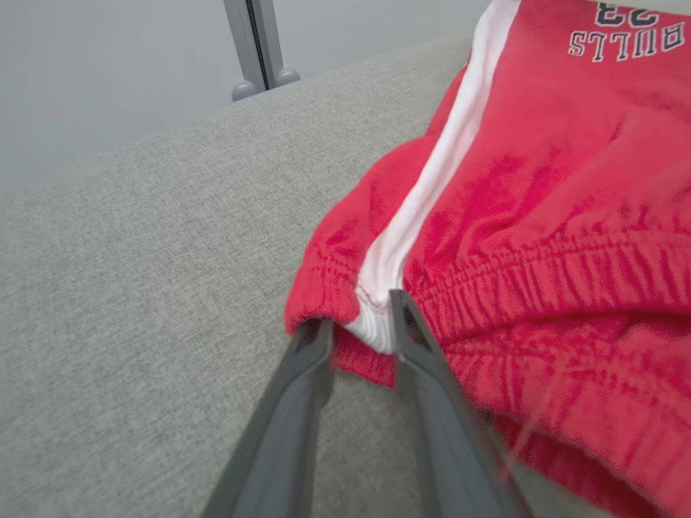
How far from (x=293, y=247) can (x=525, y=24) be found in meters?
0.217

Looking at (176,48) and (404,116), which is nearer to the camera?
(404,116)

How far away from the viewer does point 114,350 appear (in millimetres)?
115

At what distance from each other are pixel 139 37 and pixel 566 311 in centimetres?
53.8

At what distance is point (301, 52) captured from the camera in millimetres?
549

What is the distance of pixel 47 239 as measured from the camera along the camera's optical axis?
15.7 cm

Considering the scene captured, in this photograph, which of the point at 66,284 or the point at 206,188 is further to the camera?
the point at 206,188

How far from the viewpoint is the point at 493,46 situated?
0.205m

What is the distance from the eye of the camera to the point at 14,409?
104 millimetres

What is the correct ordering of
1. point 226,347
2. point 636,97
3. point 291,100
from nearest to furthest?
point 226,347 → point 636,97 → point 291,100

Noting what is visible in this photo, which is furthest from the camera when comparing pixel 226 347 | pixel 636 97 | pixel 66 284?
pixel 636 97

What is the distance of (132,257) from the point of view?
0.143 meters

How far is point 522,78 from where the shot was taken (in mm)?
179

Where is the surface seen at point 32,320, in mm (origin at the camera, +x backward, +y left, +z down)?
(-126, 109, 21)

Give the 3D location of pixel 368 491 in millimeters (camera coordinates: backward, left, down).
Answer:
(-83, -6, 56)

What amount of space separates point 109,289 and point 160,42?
446mm

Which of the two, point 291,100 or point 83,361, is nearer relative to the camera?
point 83,361

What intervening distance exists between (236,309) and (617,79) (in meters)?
0.215

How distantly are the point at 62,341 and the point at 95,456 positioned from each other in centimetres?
4.4

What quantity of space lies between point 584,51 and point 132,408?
0.271 metres

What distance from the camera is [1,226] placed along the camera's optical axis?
0.556ft

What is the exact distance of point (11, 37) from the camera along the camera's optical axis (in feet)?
1.231

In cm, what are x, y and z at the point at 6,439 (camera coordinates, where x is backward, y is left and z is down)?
(-9.8, 9.5, 5.1)
